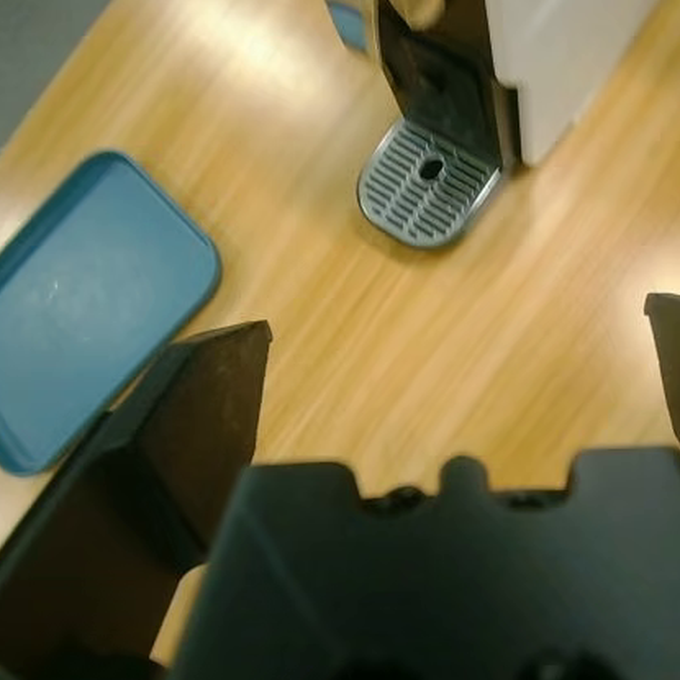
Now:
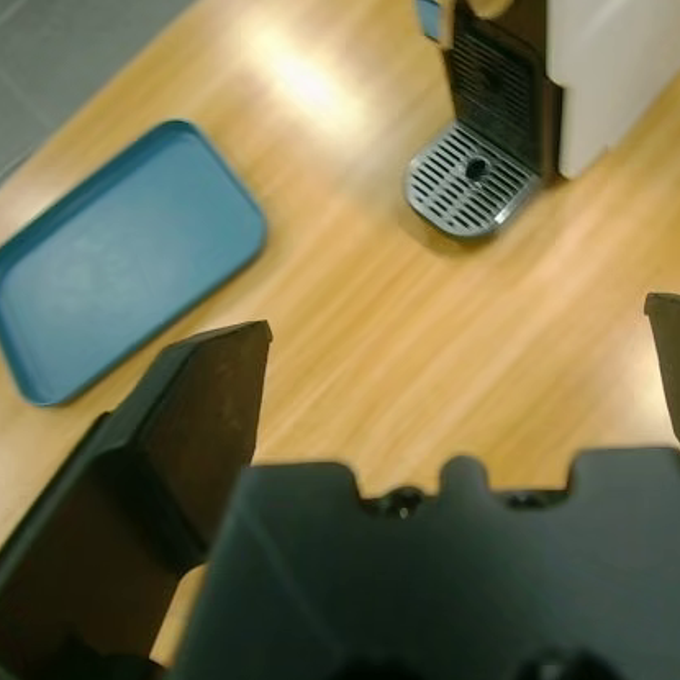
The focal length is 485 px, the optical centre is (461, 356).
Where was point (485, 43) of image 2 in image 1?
[422, 45]
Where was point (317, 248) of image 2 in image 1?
[278, 272]
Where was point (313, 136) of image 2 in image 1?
[254, 148]
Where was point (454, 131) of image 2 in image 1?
[404, 130]
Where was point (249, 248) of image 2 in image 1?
[205, 282]
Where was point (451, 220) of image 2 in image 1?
[413, 230]
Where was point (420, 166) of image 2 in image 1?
[373, 173]
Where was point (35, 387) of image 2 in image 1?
[13, 457]
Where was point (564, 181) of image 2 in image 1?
[528, 169]
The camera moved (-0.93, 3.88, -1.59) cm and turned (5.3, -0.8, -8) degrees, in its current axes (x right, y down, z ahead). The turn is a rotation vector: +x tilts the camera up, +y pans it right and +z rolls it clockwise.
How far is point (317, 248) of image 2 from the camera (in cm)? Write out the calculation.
Match in image 1: (278, 272)
Lens distortion: small
Corrected for the turn = (278, 272) rotated by (-5.3, 0.8, 8) degrees = (298, 294)
Disparity in y = 294 − 248 = 46 px
Pixels from centre = 294 − 356 = -62 px
Depth = (focal length × move down − pixels from centre × move ahead) ÷ disparity = (485 × 3.88 − (-62) × (-1.59)) ÷ 46 = (1881.8 − 98.58) ÷ 46 = 1783.22 ÷ 46 = 38.8 cm
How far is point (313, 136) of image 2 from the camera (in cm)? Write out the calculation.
Match in image 1: (254, 148)
Lens distortion: small
Corrected for the turn = (254, 148) rotated by (-5.3, 0.8, 8) degrees = (296, 175)
Disparity in y = 175 − 136 = 39 px
Pixels from centre = 175 − 356 = -181 px
Depth = (focal length × move down − pixels from centre × move ahead) ÷ disparity = (485 × 3.88 − (-181) × (-1.59)) ÷ 39 = (1881.8 − 287.79) ÷ 39 = 1594.01 ÷ 39 = 40.9 cm
